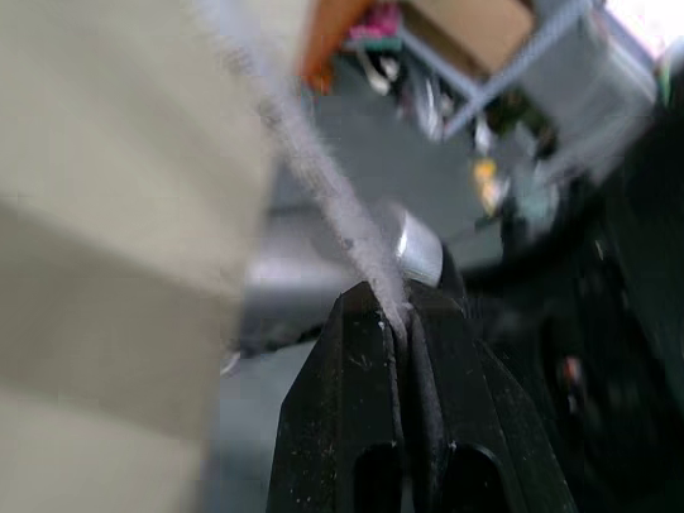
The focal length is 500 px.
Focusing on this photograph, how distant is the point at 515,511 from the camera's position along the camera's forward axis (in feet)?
0.183

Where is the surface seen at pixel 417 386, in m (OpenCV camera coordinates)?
(0.011, 0.019, 0.073)

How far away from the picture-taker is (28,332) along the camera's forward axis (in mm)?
81

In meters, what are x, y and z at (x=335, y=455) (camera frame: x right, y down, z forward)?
(-0.001, 0.024, 0.061)

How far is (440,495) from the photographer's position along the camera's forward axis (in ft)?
0.208

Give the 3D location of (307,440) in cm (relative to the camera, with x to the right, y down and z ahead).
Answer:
(-0.4, 2.4, 6.4)

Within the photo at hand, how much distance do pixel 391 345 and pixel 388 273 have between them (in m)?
0.013

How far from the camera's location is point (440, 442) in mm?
63

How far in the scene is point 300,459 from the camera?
0.202ft

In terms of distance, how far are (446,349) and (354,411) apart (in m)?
0.017

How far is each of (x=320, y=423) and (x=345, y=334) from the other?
0.049 ft

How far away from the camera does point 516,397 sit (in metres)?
0.069

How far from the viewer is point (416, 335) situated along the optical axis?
0.077 metres

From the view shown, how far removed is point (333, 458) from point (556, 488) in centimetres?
2.7

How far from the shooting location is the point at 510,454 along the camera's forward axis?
0.202 feet

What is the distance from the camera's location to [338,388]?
0.225ft

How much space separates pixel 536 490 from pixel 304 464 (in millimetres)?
28
